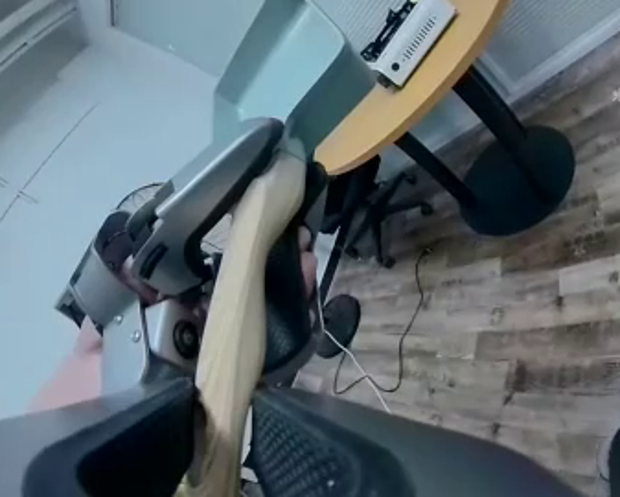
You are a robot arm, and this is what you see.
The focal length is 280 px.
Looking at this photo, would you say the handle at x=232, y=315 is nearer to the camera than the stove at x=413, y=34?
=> yes
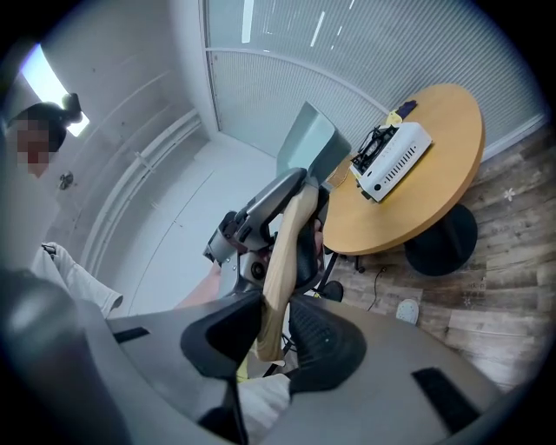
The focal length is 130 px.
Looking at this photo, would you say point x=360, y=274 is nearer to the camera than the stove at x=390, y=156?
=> no
